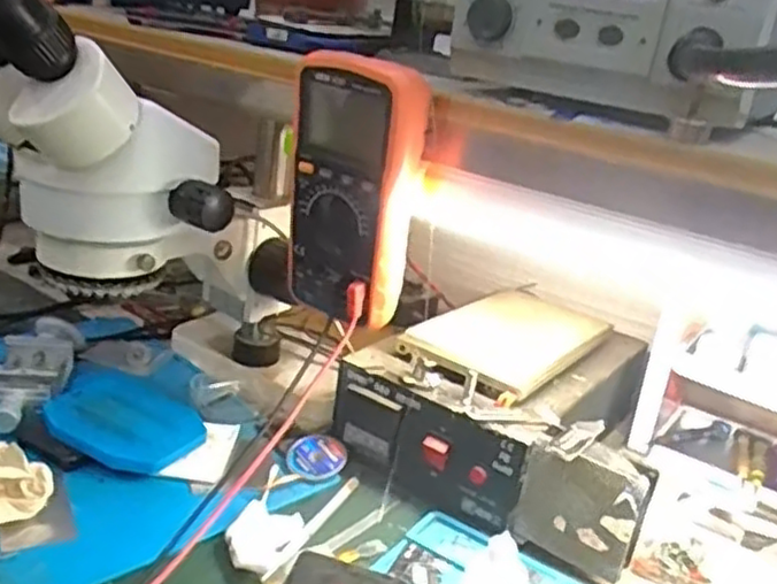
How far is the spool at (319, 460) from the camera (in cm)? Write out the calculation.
Endpoints: (285, 457), (347, 457)
Actual size ≈ 4.9 cm
Apparent size = 347 − 285 = 62 px
Focal length ≈ 800 px
Distance = focal length × actual size ÷ apparent size = 800 × 4.9 ÷ 62 = 63.2 cm
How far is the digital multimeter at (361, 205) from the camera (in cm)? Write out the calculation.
Endpoints: (374, 57), (334, 318)
Actual size ≈ 18.2 cm
Apparent size = √((374 − 334)² + (318 − 57)²) = 264 px
Distance = focal length × actual size ÷ apparent size = 800 × 18.2 ÷ 264 = 55.2 cm
